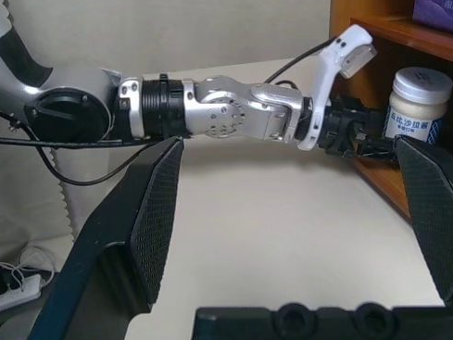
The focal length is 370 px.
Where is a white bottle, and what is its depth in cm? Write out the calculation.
Location: (422, 90)
Edge pixels: (390, 99), (446, 110)
Apparent span = √((446 − 390)² + (110 − 99)²) = 57 px
Physical span ≈ 4.8 cm
Distance from the camera = focal length × physical span / apparent span = 370 × 4.8 / 57 = 31.2 cm
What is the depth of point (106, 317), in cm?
6.7
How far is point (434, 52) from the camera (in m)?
0.283
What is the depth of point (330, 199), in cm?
36.7
